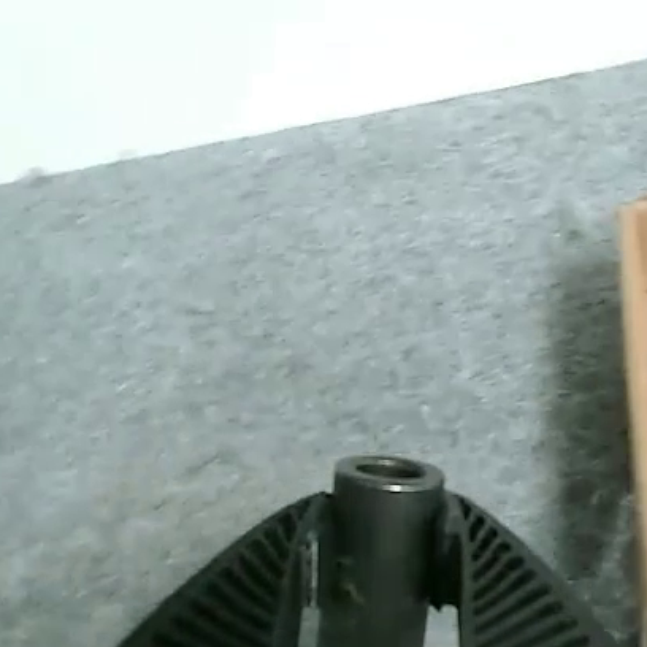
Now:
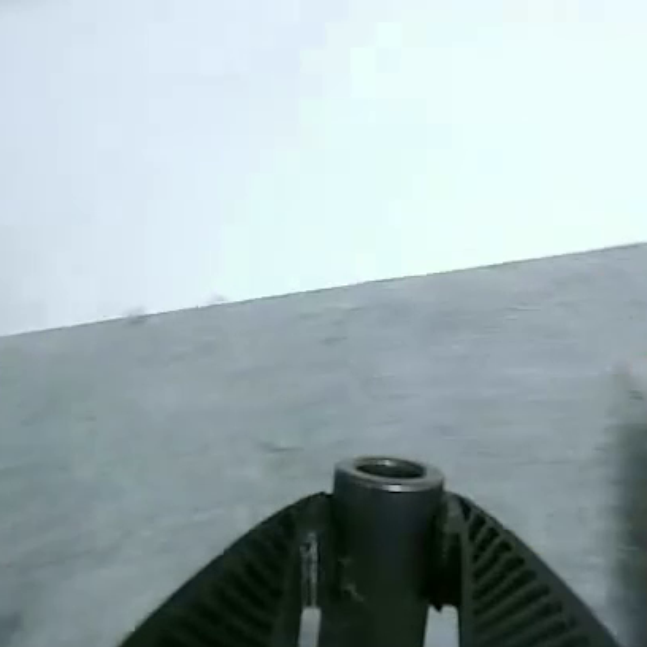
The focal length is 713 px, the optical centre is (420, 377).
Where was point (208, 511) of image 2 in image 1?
[130, 380]
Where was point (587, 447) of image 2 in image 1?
[522, 292]
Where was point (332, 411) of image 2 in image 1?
[256, 269]
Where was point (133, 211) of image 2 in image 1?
[18, 55]
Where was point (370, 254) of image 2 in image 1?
[290, 95]
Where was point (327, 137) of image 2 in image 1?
out of view
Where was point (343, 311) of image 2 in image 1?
[265, 161]
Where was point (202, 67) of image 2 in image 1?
out of view
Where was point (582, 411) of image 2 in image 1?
[518, 254]
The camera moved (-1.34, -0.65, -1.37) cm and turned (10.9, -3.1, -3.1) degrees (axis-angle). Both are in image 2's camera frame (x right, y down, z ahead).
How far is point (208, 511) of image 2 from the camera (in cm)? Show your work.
In image 1: (130, 380)
Lens distortion: small
With the camera's turn undone = (130, 380) rotated by (-10.9, 3.1, 3.1) degrees = (166, 501)
Parallax in x = 166 - 208 = -42 px
Pixels from centre = 166 - 420 = -254 px
Depth = (focal length * move right - pixels from centre * move ahead) / parallax = (713 * (-1.34) - (-254) * (-1.37)) / (-42) = (-955.42 - 347.98) / (-42) = -1303.4 / (-42) = 31.0 cm
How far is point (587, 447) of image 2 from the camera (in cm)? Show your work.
In image 1: (522, 292)
Lens distortion: small
With the camera's turn undone = (522, 292) rotated by (-10.9, 3.1, 3.1) degrees = (562, 435)
Parallax in x = 562 - 587 = -25 px
Pixels from centre = 562 - 420 = 142 px
Depth = (focal length * move right - pixels from centre * move ahead) / parallax = (713 * (-1.34) - 142 * (-1.37)) / (-25) = (-955.42 - (-194.54)) / (-25) = -760.88 / (-25) = 30.4 cm
